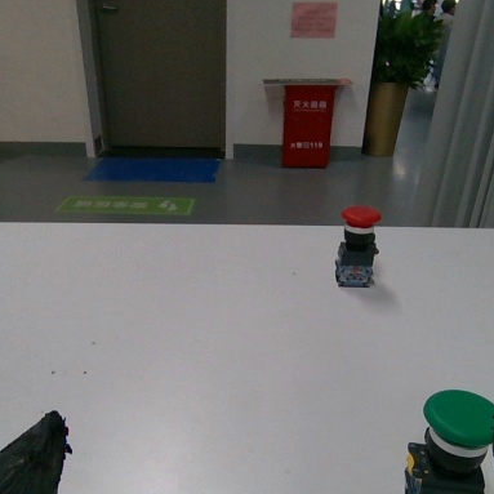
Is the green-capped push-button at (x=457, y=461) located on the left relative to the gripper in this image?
No
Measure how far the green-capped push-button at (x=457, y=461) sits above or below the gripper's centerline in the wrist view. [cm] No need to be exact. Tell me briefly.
Moving 11 cm down aligns it.
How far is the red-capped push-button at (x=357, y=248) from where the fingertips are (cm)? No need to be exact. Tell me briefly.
Around 42 cm, I'd say.
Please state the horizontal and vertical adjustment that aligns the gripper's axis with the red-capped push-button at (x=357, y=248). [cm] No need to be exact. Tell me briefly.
Shift 12 cm right and 12 cm down.
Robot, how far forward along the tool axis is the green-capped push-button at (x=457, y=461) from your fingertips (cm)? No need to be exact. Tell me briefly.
Estimated 10 cm.
